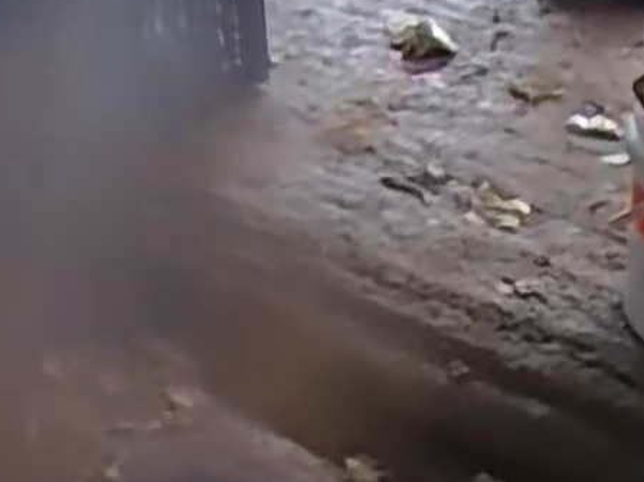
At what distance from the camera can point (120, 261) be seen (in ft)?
3.88

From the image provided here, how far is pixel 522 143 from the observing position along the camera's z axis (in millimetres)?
1185

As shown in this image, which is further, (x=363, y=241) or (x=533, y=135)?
(x=533, y=135)

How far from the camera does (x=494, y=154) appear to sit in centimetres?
117.0

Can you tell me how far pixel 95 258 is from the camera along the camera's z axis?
3.929ft

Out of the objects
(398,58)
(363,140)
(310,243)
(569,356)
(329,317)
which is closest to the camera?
(569,356)

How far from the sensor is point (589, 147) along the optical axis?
1.16 m

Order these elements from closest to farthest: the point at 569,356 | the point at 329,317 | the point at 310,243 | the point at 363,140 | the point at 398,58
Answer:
1. the point at 569,356
2. the point at 329,317
3. the point at 310,243
4. the point at 363,140
5. the point at 398,58

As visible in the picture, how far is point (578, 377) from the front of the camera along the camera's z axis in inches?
33.71

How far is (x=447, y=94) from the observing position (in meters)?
1.32

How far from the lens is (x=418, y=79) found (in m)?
1.35

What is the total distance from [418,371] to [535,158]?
343mm

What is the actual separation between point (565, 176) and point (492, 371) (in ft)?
1.08

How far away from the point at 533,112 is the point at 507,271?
350 mm

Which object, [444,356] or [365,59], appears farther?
[365,59]

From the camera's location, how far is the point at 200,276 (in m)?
1.17

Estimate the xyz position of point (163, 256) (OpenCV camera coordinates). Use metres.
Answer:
(-0.165, 0.017, 1.159)

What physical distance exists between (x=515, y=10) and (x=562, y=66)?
9.25 inches

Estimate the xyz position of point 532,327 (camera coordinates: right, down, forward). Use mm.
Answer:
(177, 73, 907)

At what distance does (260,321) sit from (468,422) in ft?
0.83

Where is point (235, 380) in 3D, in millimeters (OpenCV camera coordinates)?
(-81, 131, 1030)

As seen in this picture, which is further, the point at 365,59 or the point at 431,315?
the point at 365,59

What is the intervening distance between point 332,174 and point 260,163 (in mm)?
86
